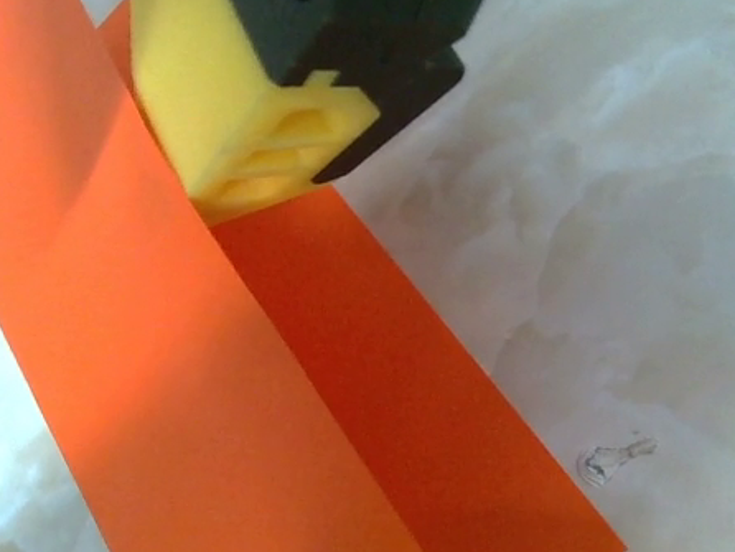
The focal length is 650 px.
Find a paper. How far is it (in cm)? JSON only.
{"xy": [234, 440], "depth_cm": 11.4}
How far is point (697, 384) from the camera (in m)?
0.117
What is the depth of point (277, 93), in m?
0.072
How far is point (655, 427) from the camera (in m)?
0.118
